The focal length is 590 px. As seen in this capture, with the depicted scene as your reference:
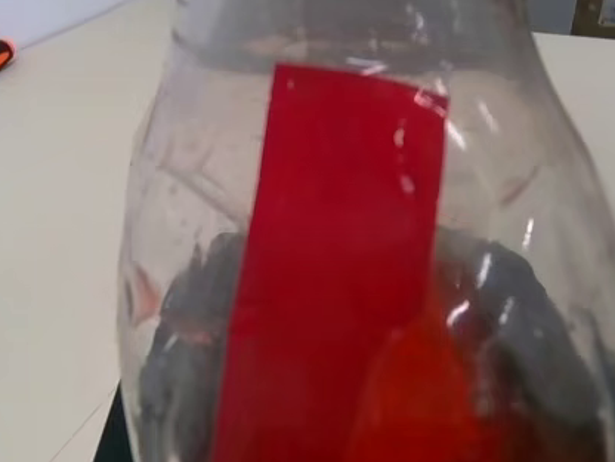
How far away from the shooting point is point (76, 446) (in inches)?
8.92

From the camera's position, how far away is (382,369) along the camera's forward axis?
0.090 meters

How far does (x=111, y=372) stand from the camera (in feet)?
0.822

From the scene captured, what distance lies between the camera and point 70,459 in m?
0.222

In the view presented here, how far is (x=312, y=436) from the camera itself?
0.259 ft

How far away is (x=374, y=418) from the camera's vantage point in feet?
0.260

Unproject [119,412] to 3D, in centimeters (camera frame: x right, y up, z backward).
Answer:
(-2.8, -2.7, -8.8)

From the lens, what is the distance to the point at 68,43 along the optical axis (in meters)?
0.610

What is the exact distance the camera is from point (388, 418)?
3.12 inches

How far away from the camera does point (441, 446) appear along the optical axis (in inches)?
3.02

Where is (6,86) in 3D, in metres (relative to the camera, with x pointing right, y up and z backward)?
(-0.277, 0.133, -0.521)
